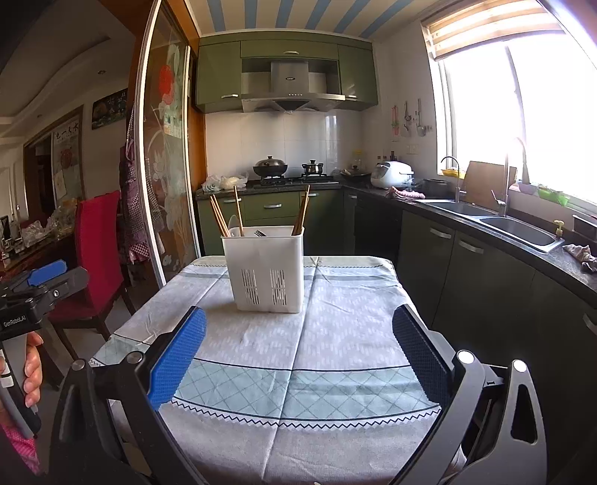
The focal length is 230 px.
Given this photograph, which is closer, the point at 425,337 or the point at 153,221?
the point at 425,337

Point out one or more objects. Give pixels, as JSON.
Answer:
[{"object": "white spoon", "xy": [232, 225]}, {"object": "fork", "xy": [260, 233]}]

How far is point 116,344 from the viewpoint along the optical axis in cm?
31.1

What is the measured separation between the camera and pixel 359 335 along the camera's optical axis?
1.178ft

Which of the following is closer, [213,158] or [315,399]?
[315,399]

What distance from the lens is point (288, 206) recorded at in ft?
6.368

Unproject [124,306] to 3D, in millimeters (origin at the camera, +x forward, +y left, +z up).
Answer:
(1550, 1503, -523)

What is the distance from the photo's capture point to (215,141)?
2117mm

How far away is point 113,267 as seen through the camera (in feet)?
3.394

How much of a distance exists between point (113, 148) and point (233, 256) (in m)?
2.808

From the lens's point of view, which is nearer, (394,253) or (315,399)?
(315,399)

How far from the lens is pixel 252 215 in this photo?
1910 millimetres

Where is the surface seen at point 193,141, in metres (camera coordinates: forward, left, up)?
(1.809, 0.954, 0.969)

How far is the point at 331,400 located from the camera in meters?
0.245

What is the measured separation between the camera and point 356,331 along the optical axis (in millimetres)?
371

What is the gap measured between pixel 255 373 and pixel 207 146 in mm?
2370

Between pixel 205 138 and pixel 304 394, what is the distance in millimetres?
2453

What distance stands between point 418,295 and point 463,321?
0.346 meters
